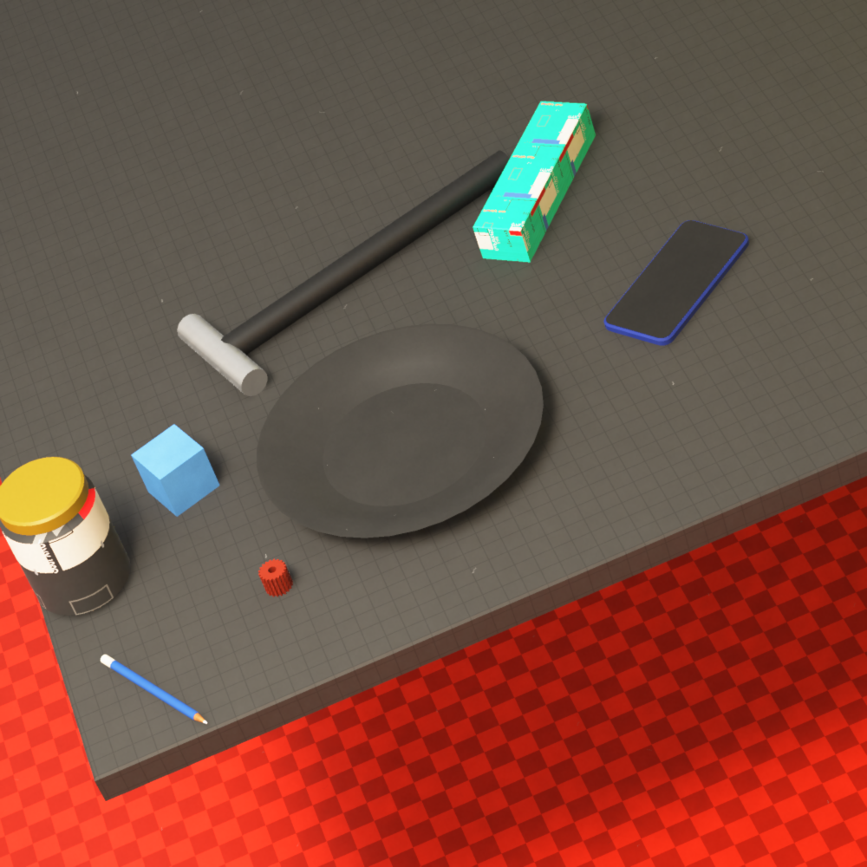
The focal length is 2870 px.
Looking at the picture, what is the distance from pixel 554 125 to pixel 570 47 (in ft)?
0.553

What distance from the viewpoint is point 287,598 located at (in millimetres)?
2318

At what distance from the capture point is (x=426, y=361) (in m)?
2.461

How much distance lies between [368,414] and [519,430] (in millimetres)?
150

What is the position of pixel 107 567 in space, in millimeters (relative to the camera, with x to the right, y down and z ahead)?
(-266, 109, 2344)

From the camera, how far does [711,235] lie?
248.5 cm

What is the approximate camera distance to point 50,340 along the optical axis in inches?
103.46

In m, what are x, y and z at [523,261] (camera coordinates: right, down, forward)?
(0.079, -0.152, 2.535)

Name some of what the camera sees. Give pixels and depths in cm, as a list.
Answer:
- jar [62,536]: 229.8 cm
- box [534,181]: 254.9 cm

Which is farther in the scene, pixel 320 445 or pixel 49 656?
pixel 49 656

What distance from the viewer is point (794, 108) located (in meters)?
2.590

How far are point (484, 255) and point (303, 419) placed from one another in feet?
0.778

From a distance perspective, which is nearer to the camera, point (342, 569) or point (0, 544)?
point (342, 569)

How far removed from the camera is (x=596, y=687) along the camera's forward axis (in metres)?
3.103

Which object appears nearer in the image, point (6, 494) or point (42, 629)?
point (6, 494)

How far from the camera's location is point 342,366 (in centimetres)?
247.2

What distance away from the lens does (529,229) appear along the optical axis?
252.4cm

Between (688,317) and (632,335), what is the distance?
50mm
